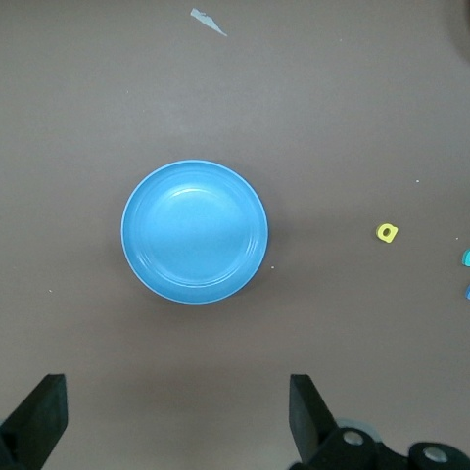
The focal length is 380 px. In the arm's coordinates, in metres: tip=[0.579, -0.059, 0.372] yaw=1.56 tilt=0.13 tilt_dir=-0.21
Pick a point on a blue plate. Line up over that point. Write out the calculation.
Blue plate: at (194, 222)
Going straight down, the gripper lands at: (202, 226)
Error right in the image ≈ -0.011 m
Error up in the image ≈ 0.004 m
Image right, in the arm's axes = (cos(yaw), sin(yaw)) = (cos(1.56), sin(1.56)) = (0.011, 1.000)
Image up, in the arm's axes = (-sin(yaw), cos(yaw)) = (-1.000, 0.011)
Move = error right × image right + error up × image up = -0.011 × (0.011, 1.000) + 0.004 × (-1.000, 0.011) = (-0.004, -0.011) m
Target = tip + move = (0.579, -0.059) + (-0.004, -0.011) = (0.575, -0.070) m
Length of the move = √((-0.004)² + (-0.011)²) = 0.012 m
Lined up before the move (within 0.02 m)? 0.012 < 0.02, so yes
